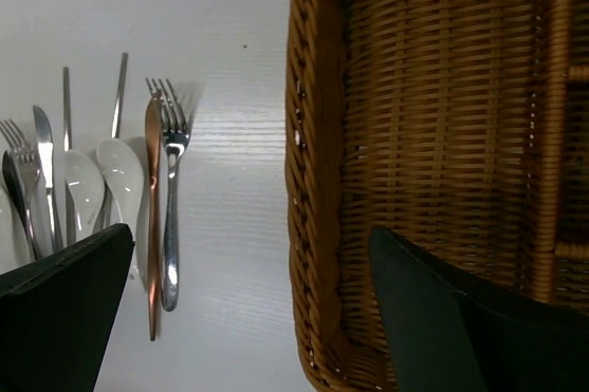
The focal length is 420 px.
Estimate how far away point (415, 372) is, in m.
0.104
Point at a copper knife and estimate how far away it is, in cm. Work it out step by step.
Location: (152, 118)
Edge pixels: (152, 98), (152, 340)
Span in pixels = 340 - 98 = 242 px
Actual span ~ 20.4 cm
Depth = focal length * actual span / span in pixels = 420 * 20.4 / 242 = 35.4 cm
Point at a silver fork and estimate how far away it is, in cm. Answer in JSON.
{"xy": [176, 134], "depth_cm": 32.8}
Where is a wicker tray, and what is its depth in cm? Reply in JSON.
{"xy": [439, 95], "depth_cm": 25.2}
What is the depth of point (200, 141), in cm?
32.3
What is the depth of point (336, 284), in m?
0.279
